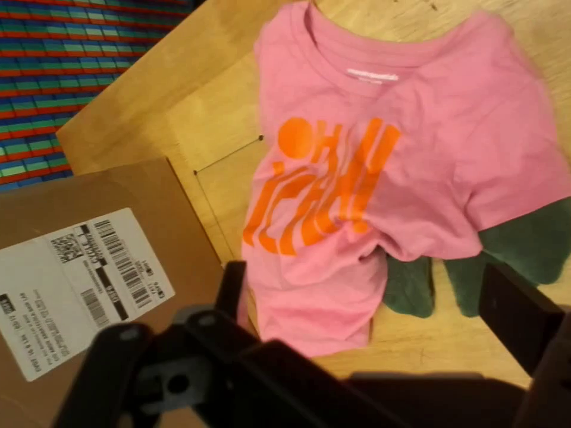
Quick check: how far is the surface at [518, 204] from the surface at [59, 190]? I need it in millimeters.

It's about 376 millimeters.

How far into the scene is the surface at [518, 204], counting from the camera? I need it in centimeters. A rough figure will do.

29 centimeters from the camera.

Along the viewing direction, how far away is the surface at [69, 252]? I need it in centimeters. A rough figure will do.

It's roughly 38 centimeters from the lens.

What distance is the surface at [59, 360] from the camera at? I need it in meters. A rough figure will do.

0.34 meters or so.

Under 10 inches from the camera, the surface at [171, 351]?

Yes.

